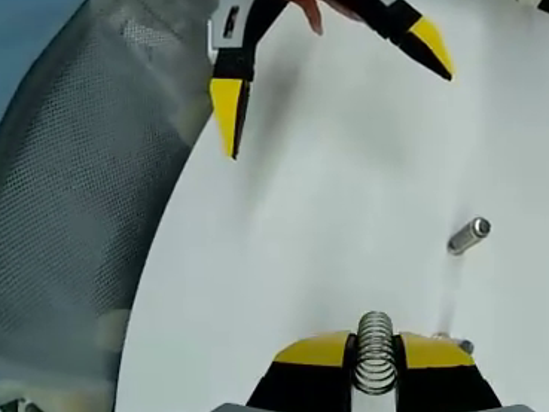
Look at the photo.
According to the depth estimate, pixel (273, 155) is 28.8cm from the camera.
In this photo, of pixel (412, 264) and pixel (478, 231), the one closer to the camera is pixel (478, 231).
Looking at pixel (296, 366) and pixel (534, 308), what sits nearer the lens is pixel (296, 366).
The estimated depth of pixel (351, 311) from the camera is 22.5cm.
